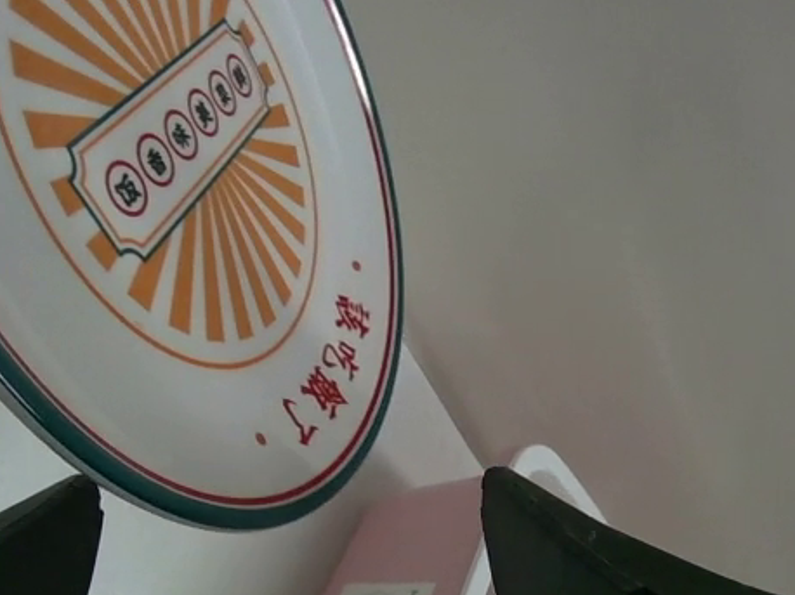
**Question:** How far forward until the jaws are level with the plate at (131, 179)?
A: 3cm
B: 4cm
C: 6cm
**Answer:** B

**Question:** The plate at (131, 179) is on the left or the right of the end effector?
A: left
B: right
**Answer:** A

